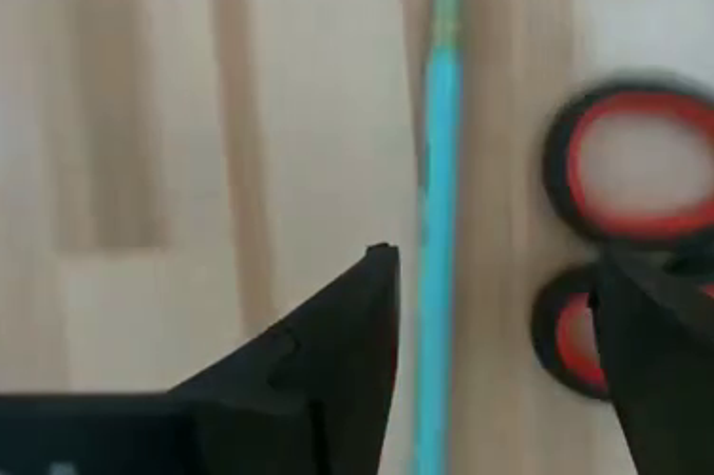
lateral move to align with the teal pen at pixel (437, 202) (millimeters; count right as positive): -11
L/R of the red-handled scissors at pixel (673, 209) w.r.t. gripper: right
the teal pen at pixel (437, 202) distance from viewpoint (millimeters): 139
